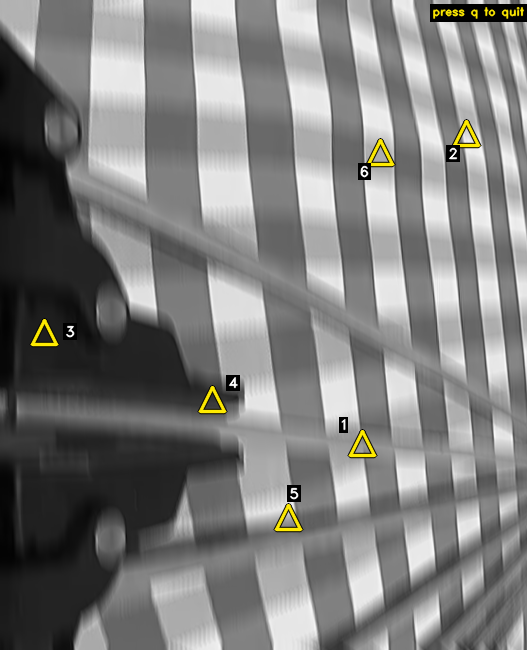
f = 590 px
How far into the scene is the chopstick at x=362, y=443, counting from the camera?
16.4 cm
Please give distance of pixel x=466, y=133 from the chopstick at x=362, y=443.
13.3 cm
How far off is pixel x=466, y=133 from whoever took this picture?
21.6 cm
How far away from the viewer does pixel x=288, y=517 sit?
14.8 cm
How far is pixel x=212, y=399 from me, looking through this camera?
11.2 cm
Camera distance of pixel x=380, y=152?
18.3 cm
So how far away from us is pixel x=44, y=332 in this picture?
7.4 cm
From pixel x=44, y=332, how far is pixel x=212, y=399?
4.4 cm
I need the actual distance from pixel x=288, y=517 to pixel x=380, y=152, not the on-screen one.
11.7 cm
